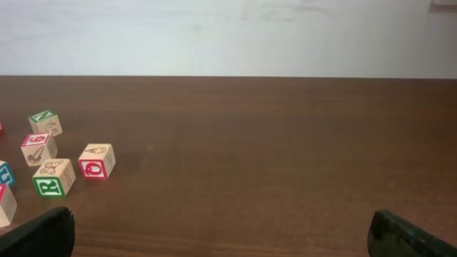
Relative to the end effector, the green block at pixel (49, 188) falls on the left.
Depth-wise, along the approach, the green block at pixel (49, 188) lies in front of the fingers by 19.9 centimeters.
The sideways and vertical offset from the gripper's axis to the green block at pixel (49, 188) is 18.9 centimeters left and 14.7 centimeters down.
